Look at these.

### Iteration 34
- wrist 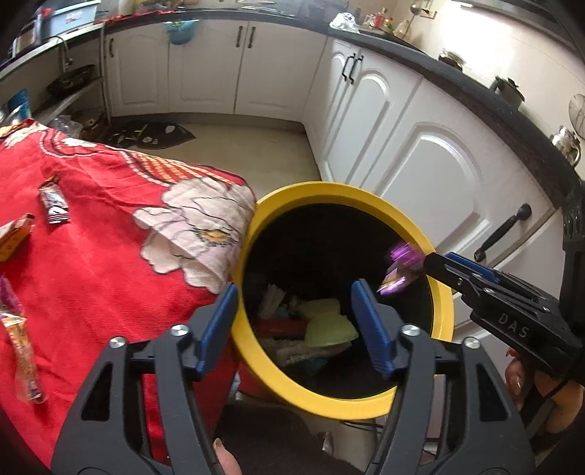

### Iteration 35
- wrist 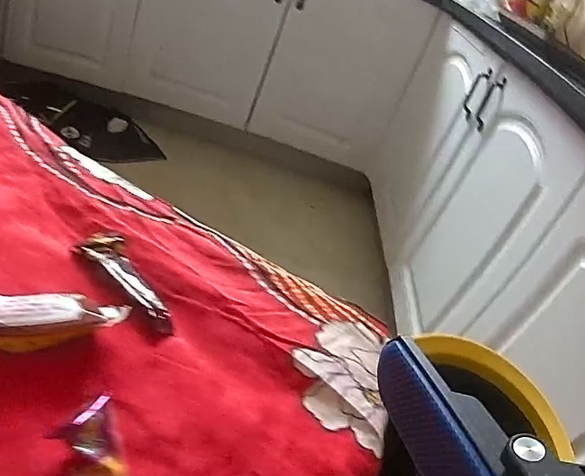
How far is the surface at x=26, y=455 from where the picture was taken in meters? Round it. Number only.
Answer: 0.17
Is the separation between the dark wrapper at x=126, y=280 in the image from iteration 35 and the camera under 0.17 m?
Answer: no
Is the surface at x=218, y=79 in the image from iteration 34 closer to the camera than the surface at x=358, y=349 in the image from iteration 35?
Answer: no
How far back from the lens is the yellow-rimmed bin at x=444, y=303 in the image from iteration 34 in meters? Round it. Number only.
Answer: 0.22
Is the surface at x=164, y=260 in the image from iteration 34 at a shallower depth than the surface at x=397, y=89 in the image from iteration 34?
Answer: yes
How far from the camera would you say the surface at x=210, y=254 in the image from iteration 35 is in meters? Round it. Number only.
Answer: 0.32
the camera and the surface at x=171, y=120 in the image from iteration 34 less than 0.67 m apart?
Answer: no
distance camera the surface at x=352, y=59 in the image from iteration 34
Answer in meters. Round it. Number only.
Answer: 0.64
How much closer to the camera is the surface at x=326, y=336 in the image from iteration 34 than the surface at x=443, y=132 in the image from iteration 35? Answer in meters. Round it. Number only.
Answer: 0.79
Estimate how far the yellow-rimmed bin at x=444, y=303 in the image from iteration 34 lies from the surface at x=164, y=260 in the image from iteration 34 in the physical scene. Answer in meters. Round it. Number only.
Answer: 0.29
